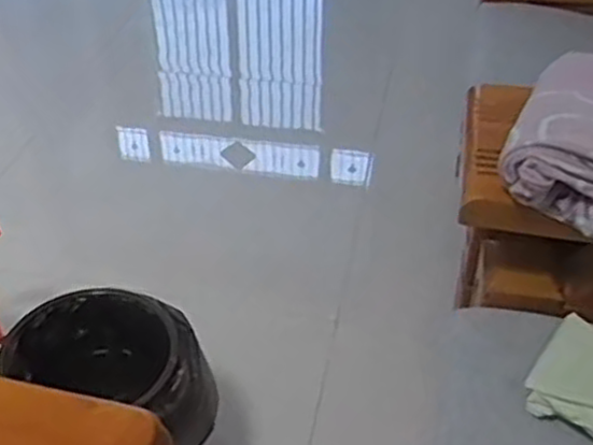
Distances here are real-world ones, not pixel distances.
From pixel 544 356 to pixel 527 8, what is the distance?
2.565 feet

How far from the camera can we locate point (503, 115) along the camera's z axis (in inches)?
33.56

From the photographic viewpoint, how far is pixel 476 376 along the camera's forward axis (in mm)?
785

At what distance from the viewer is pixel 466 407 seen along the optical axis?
0.762 meters

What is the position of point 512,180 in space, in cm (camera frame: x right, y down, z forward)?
(19.0, -3.8, 72.8)

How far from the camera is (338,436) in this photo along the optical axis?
1078 millimetres

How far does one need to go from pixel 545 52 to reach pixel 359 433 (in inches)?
30.32

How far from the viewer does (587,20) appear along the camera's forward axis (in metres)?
1.328

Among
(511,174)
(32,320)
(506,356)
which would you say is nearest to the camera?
(511,174)

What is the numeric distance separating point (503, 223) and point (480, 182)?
1.72 inches

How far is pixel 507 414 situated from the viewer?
2.479 feet

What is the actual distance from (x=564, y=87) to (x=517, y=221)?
161 millimetres

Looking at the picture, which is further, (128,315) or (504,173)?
(128,315)

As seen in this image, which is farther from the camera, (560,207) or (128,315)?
(128,315)

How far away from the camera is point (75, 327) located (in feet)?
3.642

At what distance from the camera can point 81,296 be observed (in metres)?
1.087

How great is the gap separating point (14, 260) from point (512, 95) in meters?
0.999

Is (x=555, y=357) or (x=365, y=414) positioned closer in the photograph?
(x=555, y=357)

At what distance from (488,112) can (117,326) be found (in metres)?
0.580

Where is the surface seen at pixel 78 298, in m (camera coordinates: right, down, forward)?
(-0.302, 0.105, 1.091)

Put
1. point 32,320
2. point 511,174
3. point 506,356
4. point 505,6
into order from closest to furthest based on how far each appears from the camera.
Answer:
point 511,174 < point 506,356 < point 32,320 < point 505,6

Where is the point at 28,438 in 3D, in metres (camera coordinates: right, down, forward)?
(-0.236, 0.190, 0.695)

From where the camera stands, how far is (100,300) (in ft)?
3.585
